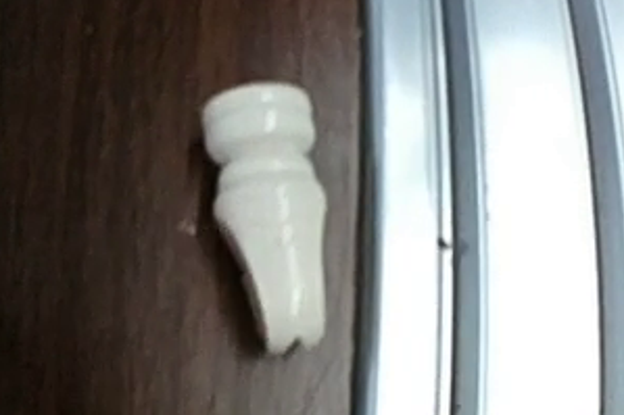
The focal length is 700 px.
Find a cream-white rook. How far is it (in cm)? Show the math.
Pixel: (259, 132)
Edges: (252, 83), (289, 348)
Size in pixels = √((289 - 252)² + (348 - 83)²) = 268 px
Actual size ≈ 4.2 cm
Distance = focal length · actual size / size in pixels = 700 · 4.2 / 268 = 11.0 cm
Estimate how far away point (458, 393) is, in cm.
10.5
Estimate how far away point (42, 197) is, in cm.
11.3
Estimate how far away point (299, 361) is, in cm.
10.6
